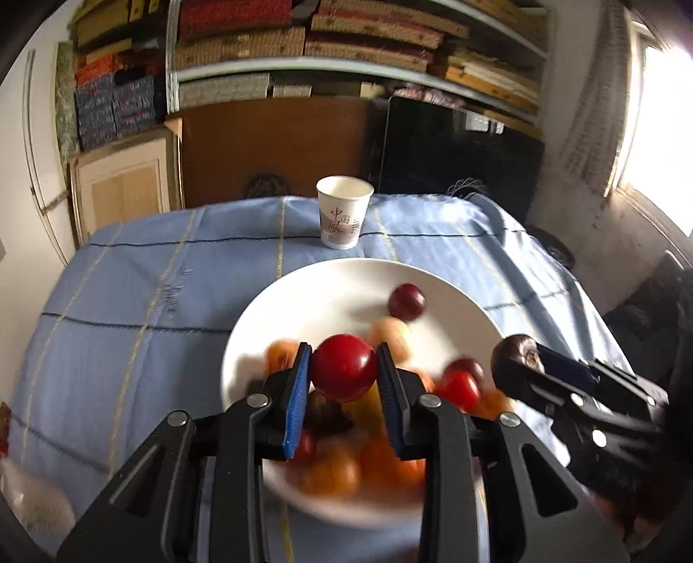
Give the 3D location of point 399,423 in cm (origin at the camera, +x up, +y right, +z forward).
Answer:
(-4.3, 1.8, 7.4)

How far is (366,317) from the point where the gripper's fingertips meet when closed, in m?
0.148

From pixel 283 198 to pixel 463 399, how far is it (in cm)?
42.6

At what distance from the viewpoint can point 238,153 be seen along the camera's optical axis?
3.160 feet

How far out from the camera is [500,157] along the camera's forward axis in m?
1.074

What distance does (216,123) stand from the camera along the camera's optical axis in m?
0.861

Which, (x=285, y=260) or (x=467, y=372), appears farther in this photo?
(x=285, y=260)

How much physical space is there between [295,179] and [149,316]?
98.8 centimetres

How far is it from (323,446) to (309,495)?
3.6 cm

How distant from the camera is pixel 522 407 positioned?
0.210 m

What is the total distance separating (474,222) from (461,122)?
2.664 ft

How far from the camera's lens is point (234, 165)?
0.988m

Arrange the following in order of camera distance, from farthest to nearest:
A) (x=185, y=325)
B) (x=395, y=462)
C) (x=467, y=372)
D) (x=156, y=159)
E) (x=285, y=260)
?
1. (x=156, y=159)
2. (x=285, y=260)
3. (x=185, y=325)
4. (x=467, y=372)
5. (x=395, y=462)

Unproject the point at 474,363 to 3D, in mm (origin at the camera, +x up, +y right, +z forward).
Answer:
(-65, 110, 197)

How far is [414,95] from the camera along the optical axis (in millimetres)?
970

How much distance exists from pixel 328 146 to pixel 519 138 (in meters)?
0.993

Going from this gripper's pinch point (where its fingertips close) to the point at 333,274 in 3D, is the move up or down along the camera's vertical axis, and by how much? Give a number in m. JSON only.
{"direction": "up", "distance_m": 0.046}

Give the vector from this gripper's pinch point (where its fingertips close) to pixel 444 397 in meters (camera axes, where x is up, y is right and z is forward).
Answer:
(-0.046, 0.073, 0.040)

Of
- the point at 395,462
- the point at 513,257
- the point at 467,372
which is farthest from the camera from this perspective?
the point at 513,257

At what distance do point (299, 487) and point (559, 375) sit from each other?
0.180 meters

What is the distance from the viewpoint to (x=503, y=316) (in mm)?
304

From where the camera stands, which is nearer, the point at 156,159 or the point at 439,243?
the point at 439,243

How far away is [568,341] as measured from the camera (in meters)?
0.272

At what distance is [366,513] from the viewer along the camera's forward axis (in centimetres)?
12.1

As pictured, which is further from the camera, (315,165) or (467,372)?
(315,165)

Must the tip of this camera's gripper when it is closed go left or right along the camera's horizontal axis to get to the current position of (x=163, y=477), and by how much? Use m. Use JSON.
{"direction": "left", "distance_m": 0.045}

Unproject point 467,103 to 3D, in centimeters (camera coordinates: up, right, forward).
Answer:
(96.8, 66.2, 105.7)
